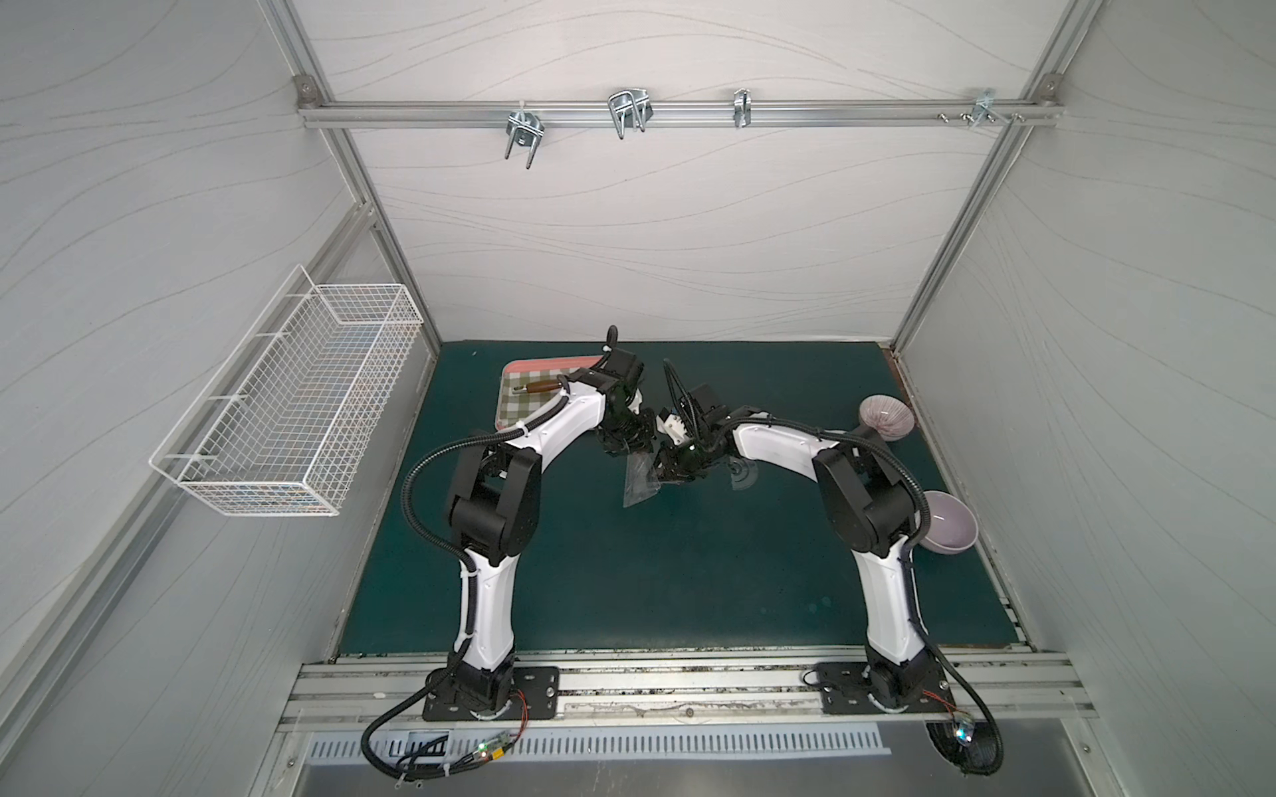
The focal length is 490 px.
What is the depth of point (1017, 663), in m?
0.80
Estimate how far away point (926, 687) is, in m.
0.74
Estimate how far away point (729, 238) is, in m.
1.03
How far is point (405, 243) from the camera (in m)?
1.03
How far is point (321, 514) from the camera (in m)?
0.60
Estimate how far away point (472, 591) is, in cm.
57.6
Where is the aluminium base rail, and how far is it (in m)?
(355, 694), 0.759 m
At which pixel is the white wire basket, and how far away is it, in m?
(283, 422), 0.693 m
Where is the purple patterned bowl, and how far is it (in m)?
(891, 419), 1.065 m
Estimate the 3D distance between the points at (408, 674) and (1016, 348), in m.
1.18
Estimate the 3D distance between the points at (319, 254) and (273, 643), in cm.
61.1
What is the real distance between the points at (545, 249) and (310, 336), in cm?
48.1
